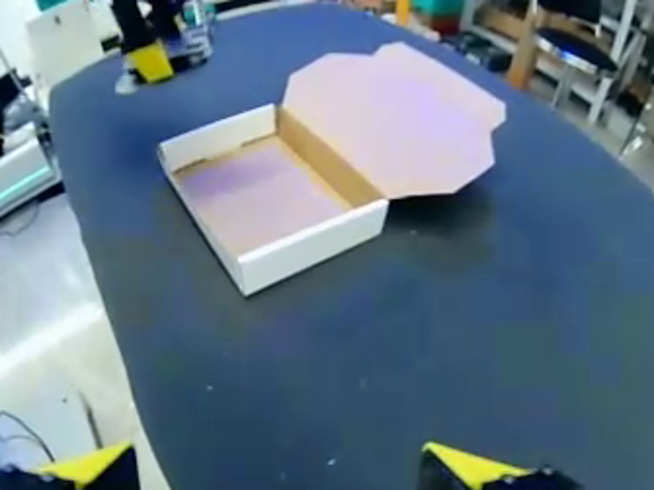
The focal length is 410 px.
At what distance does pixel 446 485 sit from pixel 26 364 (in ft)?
4.545

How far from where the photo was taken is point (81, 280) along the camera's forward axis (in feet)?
4.081

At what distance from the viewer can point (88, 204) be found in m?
0.406

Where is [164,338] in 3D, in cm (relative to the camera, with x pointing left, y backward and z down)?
(12.8, -30.1, 7.3)

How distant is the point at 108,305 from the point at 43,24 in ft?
9.274

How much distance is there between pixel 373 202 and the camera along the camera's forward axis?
0.352 metres

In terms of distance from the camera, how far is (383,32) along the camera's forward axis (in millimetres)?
765

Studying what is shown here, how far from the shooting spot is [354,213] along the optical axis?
0.341 metres

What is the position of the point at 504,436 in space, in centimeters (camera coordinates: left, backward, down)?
(-13.6, -25.8, 13.5)

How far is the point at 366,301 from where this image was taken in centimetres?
33.1

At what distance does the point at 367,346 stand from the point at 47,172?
168.5cm

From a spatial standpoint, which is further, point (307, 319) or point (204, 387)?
point (307, 319)

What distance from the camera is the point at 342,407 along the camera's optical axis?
0.271 metres

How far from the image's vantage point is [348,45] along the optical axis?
0.697 meters

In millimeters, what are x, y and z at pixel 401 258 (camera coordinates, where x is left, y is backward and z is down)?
(-67, -363, 11)

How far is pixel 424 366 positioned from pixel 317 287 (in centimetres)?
10.8

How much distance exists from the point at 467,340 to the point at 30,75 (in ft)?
11.501

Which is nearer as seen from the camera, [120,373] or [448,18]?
[120,373]

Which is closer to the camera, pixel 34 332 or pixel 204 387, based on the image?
pixel 204 387

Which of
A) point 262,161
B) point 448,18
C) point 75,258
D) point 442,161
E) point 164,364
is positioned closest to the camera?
point 164,364

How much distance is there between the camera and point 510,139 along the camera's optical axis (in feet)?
1.686

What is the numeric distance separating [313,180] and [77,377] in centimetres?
102.2

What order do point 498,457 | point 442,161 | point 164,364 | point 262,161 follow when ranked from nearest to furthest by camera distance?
point 498,457 → point 164,364 → point 442,161 → point 262,161
